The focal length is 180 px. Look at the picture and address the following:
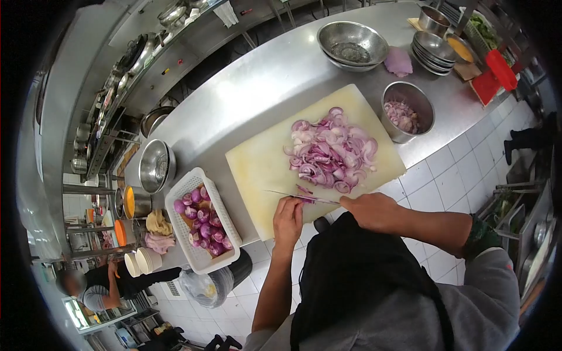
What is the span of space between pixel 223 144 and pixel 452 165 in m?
1.889

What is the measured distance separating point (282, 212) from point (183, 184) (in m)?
0.395

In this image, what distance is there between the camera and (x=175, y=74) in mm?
1379

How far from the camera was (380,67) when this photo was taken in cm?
49.3

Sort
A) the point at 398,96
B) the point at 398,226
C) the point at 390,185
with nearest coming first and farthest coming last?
the point at 398,226, the point at 398,96, the point at 390,185

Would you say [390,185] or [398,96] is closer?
[398,96]

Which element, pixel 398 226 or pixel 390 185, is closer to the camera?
pixel 398 226

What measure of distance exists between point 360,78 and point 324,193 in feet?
1.365

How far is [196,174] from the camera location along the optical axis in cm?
53.2

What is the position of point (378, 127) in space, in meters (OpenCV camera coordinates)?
(0.238, -0.137, 0.444)

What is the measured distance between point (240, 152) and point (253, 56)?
43.5 centimetres

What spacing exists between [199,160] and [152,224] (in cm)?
41.5

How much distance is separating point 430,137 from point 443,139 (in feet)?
0.186

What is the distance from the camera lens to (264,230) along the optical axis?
1.657ft

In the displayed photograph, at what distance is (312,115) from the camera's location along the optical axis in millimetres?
502

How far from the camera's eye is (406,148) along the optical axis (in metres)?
0.463

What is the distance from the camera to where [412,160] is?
1.469ft

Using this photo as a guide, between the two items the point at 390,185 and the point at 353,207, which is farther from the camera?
the point at 390,185

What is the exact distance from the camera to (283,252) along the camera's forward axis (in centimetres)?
41.5

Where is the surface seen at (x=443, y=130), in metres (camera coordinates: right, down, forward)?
(0.509, -0.159, 0.429)

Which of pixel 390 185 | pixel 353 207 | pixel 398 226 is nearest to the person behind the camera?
pixel 398 226

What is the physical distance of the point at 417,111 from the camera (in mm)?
435

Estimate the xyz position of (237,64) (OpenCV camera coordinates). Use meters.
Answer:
(-0.237, -0.489, 0.640)
